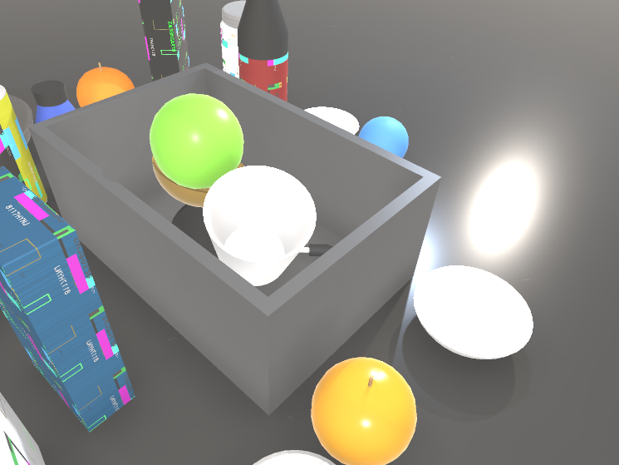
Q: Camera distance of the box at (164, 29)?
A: 60.6 cm
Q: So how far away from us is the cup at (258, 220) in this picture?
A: 45.1 cm
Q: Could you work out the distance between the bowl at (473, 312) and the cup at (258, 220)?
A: 21.3 cm
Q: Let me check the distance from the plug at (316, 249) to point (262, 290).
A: 6.8 cm
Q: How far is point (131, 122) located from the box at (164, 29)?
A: 17.4 cm
